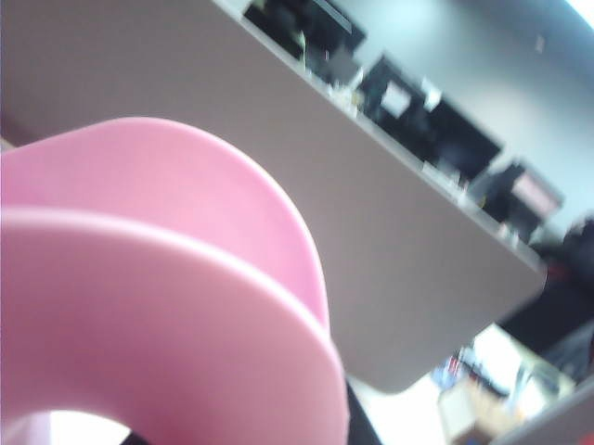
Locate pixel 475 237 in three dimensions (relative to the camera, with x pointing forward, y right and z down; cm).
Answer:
(53.6, 22.0, 2.1)

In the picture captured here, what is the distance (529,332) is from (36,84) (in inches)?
83.21

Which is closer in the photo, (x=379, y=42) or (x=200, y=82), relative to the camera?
(x=200, y=82)

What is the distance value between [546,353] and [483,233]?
5.596 ft

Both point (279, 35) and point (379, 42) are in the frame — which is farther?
point (379, 42)

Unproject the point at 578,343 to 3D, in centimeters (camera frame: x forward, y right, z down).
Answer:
(180.4, 117.8, 52.2)

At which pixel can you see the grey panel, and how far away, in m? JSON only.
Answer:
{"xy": [306, 185], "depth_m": 0.528}

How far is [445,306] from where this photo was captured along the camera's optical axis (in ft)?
1.939

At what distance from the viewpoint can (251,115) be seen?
0.495 metres

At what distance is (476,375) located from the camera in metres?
0.898

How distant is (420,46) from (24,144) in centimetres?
447.3

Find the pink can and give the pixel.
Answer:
(159, 307)

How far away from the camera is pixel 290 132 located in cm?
49.9

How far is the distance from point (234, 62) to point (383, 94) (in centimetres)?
305.4

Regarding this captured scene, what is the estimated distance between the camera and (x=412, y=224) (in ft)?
1.764

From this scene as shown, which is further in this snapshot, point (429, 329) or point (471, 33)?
point (471, 33)

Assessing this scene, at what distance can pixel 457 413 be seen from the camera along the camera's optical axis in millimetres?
770

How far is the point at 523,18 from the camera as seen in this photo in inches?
164.29

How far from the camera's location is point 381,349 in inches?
25.21
